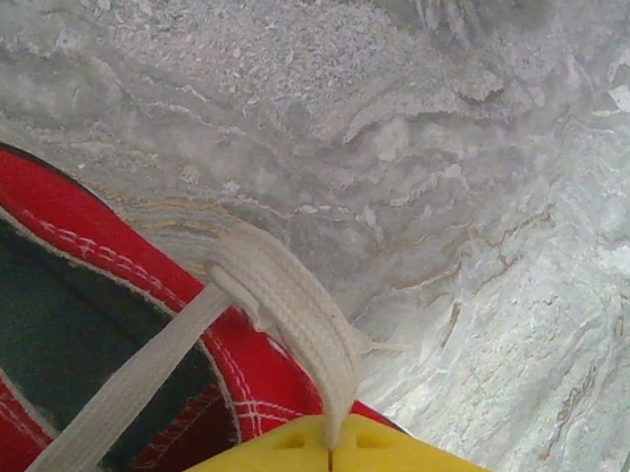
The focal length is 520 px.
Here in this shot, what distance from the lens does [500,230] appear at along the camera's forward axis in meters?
0.276

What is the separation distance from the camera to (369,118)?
0.224 meters

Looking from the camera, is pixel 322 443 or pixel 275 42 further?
pixel 275 42

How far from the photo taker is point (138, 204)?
165 millimetres

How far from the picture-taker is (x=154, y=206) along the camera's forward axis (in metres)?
0.167

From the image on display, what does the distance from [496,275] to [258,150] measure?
151 millimetres

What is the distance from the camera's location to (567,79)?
0.322 m

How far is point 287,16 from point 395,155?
7.4 cm

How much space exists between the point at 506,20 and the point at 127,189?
23.0 centimetres

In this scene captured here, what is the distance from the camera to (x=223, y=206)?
0.597 ft

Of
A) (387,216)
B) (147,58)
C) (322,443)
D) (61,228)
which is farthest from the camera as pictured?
(387,216)

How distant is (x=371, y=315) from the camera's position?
22.0 cm

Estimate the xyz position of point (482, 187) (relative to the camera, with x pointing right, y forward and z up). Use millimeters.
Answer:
(86, 268, 25)

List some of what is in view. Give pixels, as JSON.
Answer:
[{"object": "white lace", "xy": [283, 308]}]

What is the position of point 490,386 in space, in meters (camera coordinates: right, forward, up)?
(0.091, 0.266, -0.078)

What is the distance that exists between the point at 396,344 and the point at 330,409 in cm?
15.3

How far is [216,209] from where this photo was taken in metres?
0.180

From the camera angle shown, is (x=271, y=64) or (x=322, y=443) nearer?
(x=322, y=443)
